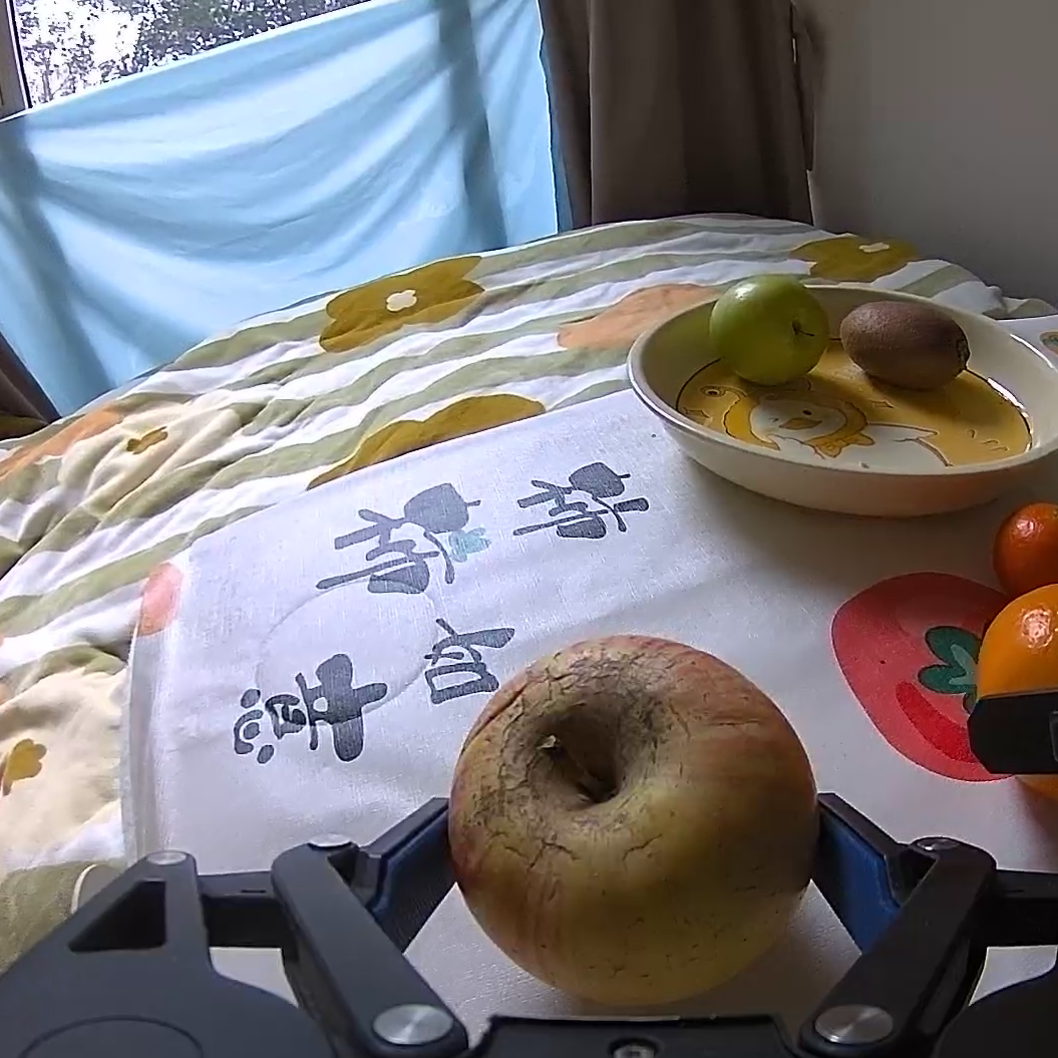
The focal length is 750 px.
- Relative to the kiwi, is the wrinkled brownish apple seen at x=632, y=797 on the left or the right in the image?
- left
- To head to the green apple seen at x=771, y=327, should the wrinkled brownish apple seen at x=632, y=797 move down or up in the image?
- up
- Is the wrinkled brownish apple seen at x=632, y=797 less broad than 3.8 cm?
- no
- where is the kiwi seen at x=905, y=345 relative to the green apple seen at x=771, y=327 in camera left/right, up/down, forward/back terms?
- right by 6.5 cm, down by 0.3 cm, forward by 0.3 cm
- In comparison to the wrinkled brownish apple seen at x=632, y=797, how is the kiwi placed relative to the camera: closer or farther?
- farther
